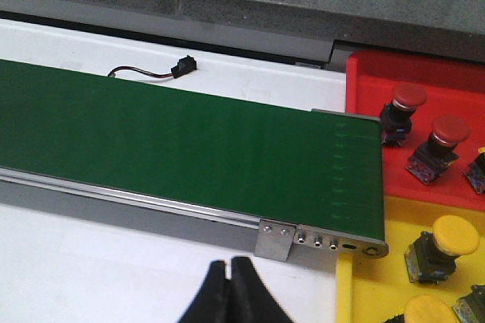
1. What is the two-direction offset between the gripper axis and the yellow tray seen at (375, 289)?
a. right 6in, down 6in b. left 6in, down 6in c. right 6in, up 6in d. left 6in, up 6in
a. right 6in, down 6in
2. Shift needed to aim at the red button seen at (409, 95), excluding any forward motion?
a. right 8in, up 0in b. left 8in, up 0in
a. right 8in, up 0in
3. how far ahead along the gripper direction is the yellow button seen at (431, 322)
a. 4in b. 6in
b. 6in
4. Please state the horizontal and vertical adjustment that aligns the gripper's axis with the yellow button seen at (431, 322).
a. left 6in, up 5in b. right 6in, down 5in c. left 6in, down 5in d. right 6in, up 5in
b. right 6in, down 5in
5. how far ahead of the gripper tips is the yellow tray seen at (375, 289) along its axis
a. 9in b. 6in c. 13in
a. 9in
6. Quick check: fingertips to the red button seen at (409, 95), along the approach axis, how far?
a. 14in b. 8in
a. 14in
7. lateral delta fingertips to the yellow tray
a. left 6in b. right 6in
b. right 6in
